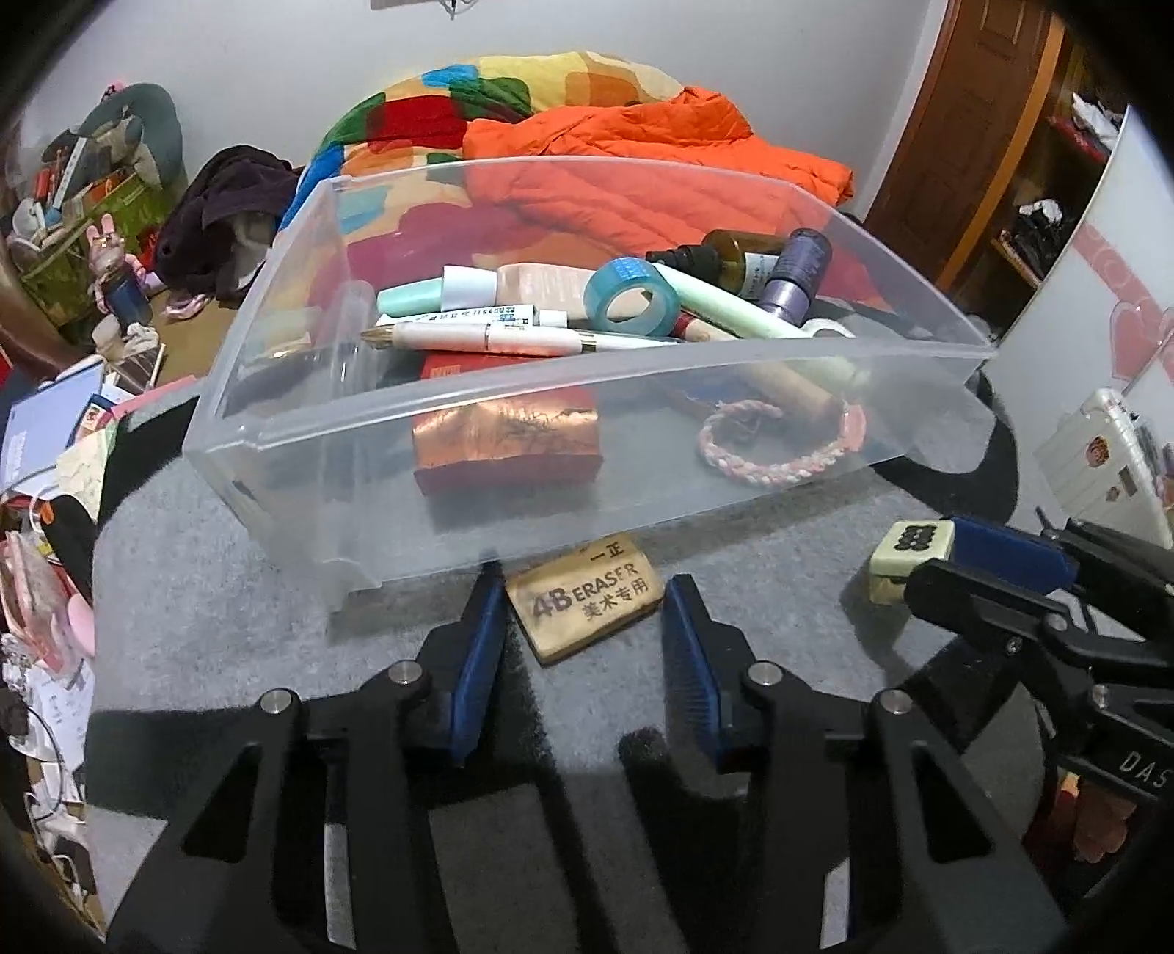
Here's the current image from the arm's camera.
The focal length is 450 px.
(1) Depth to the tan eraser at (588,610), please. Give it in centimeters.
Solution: 11.7
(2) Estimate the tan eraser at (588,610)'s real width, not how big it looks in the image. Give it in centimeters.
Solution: 2.5
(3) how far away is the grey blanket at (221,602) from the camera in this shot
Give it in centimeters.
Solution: 10.6
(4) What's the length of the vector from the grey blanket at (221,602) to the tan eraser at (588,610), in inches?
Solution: 4.7
